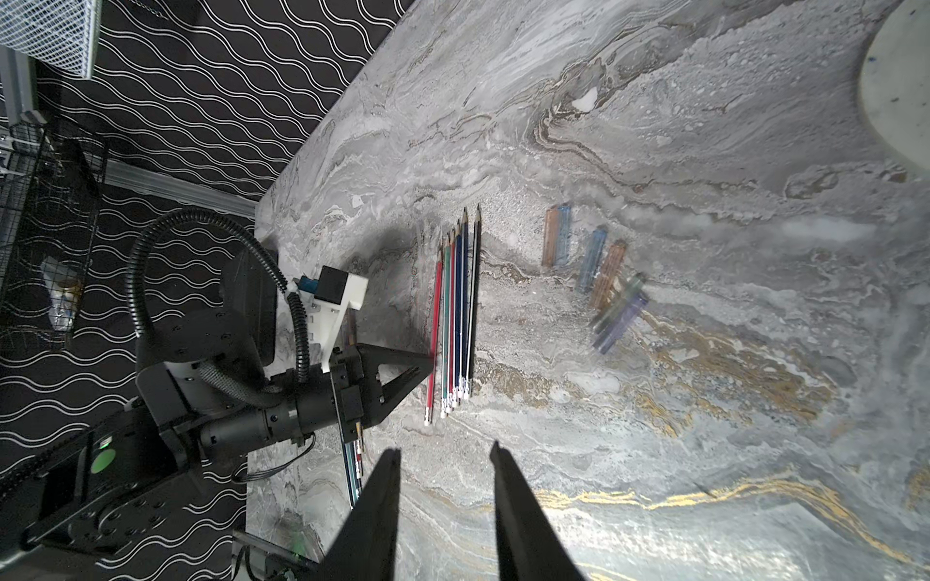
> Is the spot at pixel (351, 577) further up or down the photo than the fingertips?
Down.
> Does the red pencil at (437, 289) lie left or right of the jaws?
left
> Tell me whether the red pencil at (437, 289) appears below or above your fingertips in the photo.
Above.
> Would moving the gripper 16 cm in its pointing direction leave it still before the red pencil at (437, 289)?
Yes.
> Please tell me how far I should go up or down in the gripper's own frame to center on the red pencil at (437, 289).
8.3 cm down.
